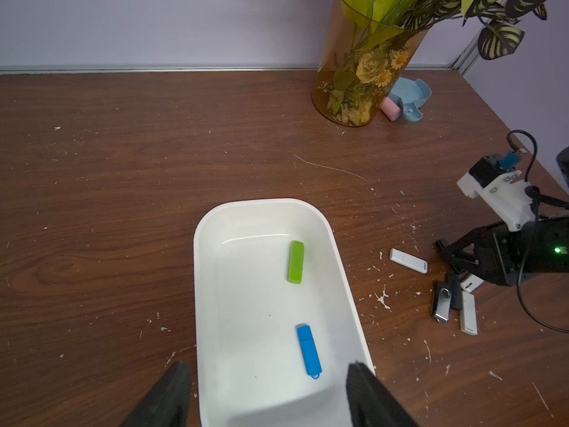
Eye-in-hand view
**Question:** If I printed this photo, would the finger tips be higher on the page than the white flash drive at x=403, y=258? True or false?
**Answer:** False

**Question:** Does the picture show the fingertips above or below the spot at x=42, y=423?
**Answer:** Above

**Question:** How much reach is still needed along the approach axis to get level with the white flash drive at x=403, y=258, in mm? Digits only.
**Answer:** 242

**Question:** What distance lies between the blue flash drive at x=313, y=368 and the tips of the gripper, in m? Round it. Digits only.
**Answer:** 0.22

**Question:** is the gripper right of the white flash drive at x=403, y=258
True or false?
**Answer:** False

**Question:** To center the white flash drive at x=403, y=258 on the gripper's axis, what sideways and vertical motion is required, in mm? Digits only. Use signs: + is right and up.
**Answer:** (204, -118)

